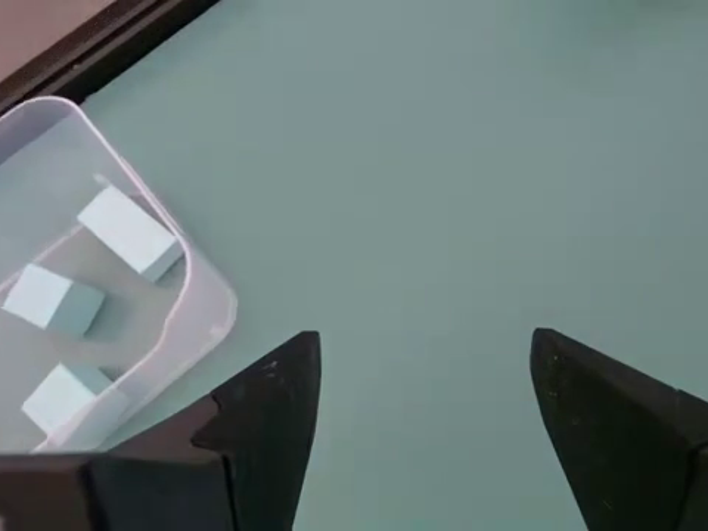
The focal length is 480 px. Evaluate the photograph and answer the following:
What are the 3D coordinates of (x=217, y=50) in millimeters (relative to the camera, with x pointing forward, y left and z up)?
(338, 94, 149)

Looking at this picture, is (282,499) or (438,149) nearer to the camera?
(282,499)

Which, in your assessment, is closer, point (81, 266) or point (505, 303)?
point (505, 303)

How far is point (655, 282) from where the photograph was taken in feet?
0.838

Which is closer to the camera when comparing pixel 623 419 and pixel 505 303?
pixel 623 419

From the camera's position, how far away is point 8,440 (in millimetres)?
276

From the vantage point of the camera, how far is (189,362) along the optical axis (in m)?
0.271

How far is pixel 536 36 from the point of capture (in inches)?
12.20

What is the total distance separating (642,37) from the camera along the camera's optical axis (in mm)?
300

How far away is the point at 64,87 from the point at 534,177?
311 millimetres

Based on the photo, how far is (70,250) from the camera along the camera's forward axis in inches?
12.10

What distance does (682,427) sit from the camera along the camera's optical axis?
0.059 m

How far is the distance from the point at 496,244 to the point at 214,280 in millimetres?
162

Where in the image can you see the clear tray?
(186,317)

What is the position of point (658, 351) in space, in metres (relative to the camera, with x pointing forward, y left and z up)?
(0.245, -0.164, -0.046)

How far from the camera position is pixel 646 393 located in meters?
0.069

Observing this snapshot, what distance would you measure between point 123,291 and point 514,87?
0.274 m

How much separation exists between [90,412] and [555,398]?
8.42 inches
